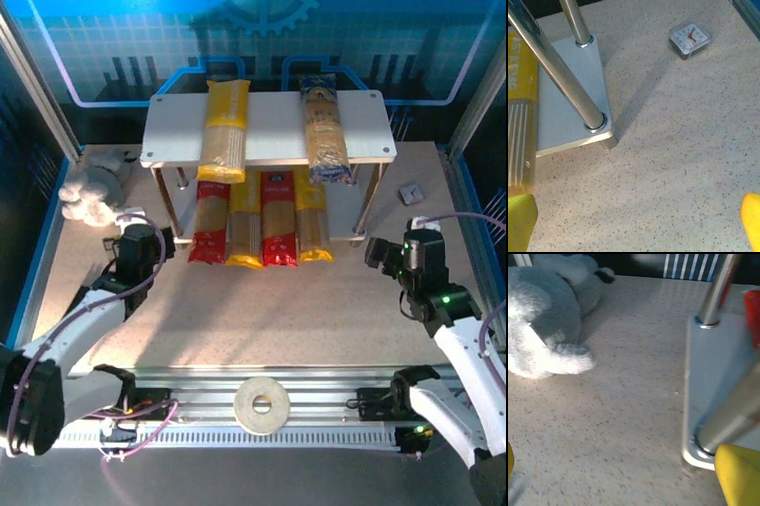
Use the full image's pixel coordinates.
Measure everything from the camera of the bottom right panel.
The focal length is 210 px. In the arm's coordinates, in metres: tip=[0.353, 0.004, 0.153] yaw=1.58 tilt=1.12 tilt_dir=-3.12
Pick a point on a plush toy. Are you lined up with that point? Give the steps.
Plush toy: pixel (531, 322)
Where the gripper would land if lowered vertically: (616, 497)
Gap right in the picture ≈ -0.091 m
Gap up in the picture ≈ 0.155 m
Picture right, in the arm's axes = (cos(yaw), sin(yaw)) = (cos(1.58), sin(1.58)) = (-0.009, 1.000)
Picture up, in the arm's axes = (-sin(yaw), cos(yaw)) = (-1.000, -0.009)
Move = gap right × picture right + gap up × picture up = -0.091 × (-0.009, 1.000) + 0.155 × (-1.000, -0.009) = (-0.154, -0.092) m
New position = tip + move = (0.353, 0.004) + (-0.154, -0.092) = (0.199, -0.088) m
Distance to move = √((-0.154)² + (-0.092)²) = 0.179 m
Lined up (within 0.02 m)? 0.179 ≥ 0.02, so no
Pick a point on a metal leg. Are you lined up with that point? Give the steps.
Metal leg: pixel (712, 291)
Where the gripper would land if lowered vertically: (616, 497)
Gap right in the picture ≈ 0.121 m
Gap up in the picture ≈ 0.210 m
Picture right, in the arm's axes = (cos(yaw), sin(yaw)) = (cos(1.58), sin(1.58)) = (-0.009, 1.000)
Picture up, in the arm's axes = (-sin(yaw), cos(yaw)) = (-1.000, -0.009)
Move = gap right × picture right + gap up × picture up = 0.121 × (-0.009, 1.000) + 0.210 × (-1.000, -0.009) = (-0.211, 0.119) m
New position = tip + move = (0.353, 0.004) + (-0.211, 0.119) = (0.142, 0.123) m
Distance to move = √((-0.211)² + 0.119²) = 0.242 m
Lined up (within 0.02 m)? 0.242 ≥ 0.02, so no
